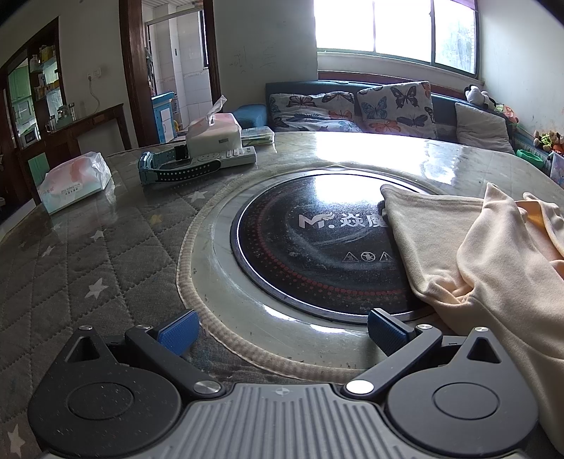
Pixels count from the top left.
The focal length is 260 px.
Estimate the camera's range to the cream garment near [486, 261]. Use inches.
6.1 in
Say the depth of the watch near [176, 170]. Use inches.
12.8 in
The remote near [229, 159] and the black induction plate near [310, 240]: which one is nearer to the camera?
The black induction plate
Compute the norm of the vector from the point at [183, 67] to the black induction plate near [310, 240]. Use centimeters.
462.2 cm
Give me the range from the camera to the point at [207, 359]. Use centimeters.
13.8 cm
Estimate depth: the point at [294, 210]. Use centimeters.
26.7 cm
